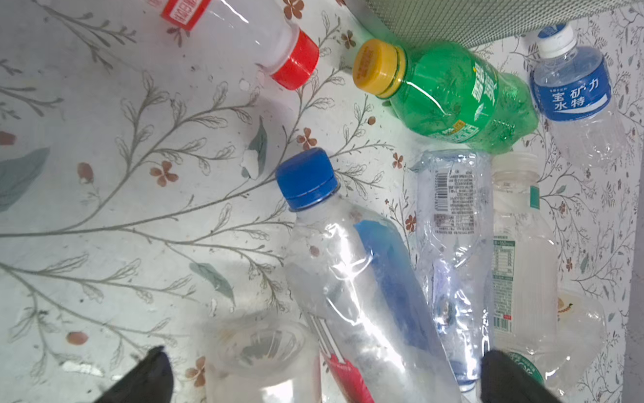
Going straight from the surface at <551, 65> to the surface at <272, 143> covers 0.31m.
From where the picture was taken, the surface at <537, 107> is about 0.35m away.
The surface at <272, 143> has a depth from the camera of 0.20m.
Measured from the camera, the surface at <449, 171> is 0.23m away.
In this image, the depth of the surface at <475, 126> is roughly 0.22m.
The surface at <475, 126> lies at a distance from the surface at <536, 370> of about 0.22m.
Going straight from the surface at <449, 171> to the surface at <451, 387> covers 0.13m.
